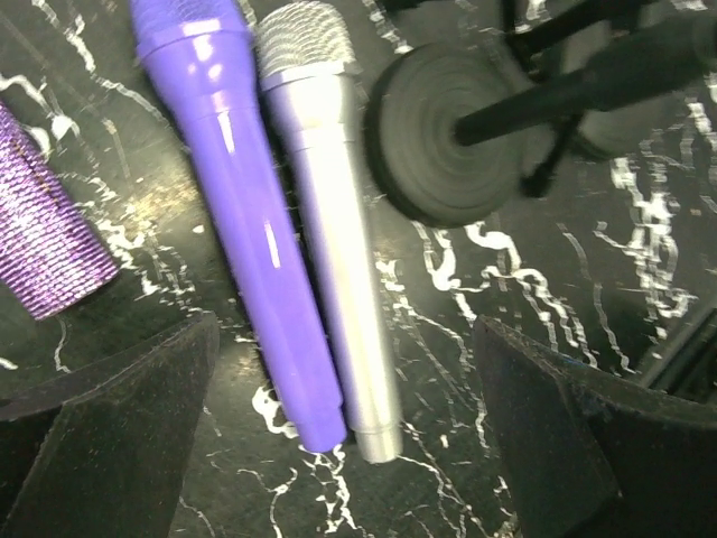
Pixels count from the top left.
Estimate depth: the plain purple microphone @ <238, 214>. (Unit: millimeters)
Roughly 197 millimeters from the viewpoint.
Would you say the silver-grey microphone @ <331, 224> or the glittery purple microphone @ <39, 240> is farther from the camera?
Farther: the silver-grey microphone
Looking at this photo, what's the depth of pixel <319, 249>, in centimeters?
The camera is 22 centimeters from pixel <319, 249>.
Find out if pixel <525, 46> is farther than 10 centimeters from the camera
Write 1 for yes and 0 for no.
1
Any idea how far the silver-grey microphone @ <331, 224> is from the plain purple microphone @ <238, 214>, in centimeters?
Close to 4 centimeters.
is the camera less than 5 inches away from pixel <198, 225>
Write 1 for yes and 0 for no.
0
